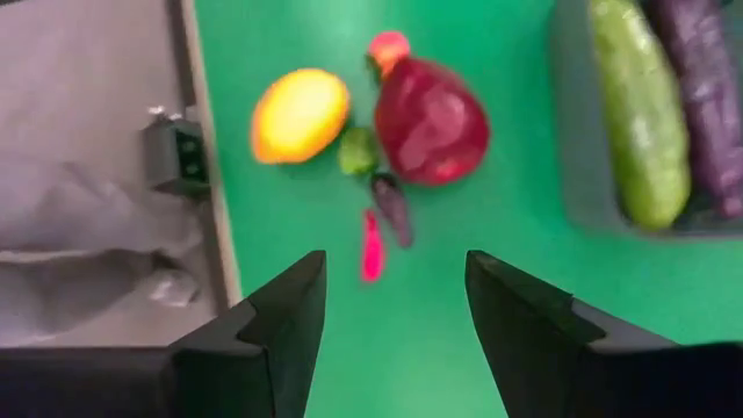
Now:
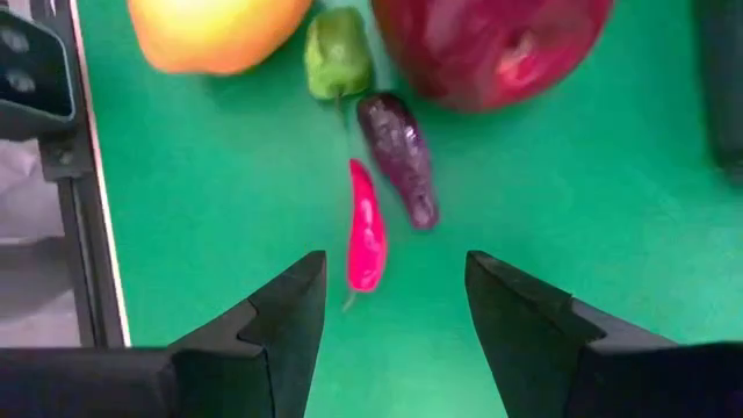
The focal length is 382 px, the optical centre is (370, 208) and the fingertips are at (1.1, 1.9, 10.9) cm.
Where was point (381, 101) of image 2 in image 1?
[382, 178]
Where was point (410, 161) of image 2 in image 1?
[398, 210]
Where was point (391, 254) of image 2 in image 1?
[387, 261]
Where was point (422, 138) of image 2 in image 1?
[404, 198]
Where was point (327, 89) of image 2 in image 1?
[352, 173]
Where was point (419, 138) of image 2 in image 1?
[402, 198]
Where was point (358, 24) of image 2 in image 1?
[368, 139]
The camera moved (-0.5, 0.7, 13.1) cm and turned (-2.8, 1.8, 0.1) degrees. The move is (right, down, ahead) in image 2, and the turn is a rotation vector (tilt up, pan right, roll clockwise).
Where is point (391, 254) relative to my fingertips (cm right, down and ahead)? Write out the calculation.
Same point in image 1: (387, 261)
Lens distortion: small, but there's too little parallax to triangulate reliably
Depth by eye ≈ 16.4 cm
Right of the camera = (x − centre x) × depth ÷ focal length = (391 − 370) × 16.4 ÷ 382 = 0.9 cm
Down from the camera = (y − centre y) × depth ÷ focal length = (254 − 208) × 16.4 ÷ 382 = 2.0 cm
From the fingertips = (right, down, depth) − fingertips = (0.9, 2.0, 16.4) − (1.1, 1.9, 10.9) = (-0.2, 0.1, 5.5) cm
Is that point where the fingertips would close? no
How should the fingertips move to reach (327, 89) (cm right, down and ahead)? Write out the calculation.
Same point in image 1: (352, 173)
Lens distortion: small
Corrected for the turn = (352, 173) rotated by (2.8, -1.8, -0.1) degrees = (340, 154)
Disparity in y = 154 − 89 = 65 px
Pixels from centre = 154 − 208 = -54 px
Depth = (focal length × move down − pixels from centre × move ahead) ÷ disparity = (382 × 0.7 − (-54) × 13.1) ÷ 65 = (267.4 − (-707.4)) ÷ 65 = 974.8 ÷ 65 = 15.0 cm
Right of the camera = (x − centre x) × depth ÷ focal length = (327 − 370) × 15.0 ÷ 382 = -1.7 cm
Down from the camera = (y − centre y) × depth ÷ focal length = (89 − 208) × 15.0 ÷ 382 = -4.7 cm
From the fingertips = (right, down, depth) − fingertips = (-1.7, -4.7, 15.0) − (1.1, 1.9, 10.9) = (-2.8, -6.6, 4.1) cm
Is that point where the fingertips would close? no
